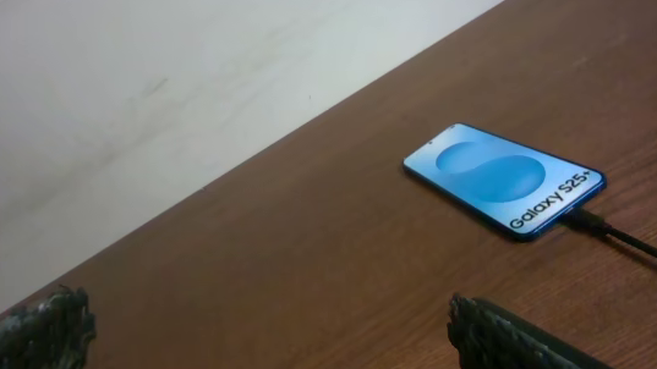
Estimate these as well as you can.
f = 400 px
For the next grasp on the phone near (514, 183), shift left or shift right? Going by the photo, right.
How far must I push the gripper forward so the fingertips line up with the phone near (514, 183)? 20.4 centimetres.
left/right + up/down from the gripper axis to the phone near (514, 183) It's 18.4 centimetres right and 7.1 centimetres down.
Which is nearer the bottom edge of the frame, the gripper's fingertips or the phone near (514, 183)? The gripper's fingertips are closer to the bottom edge than the phone near (514, 183).
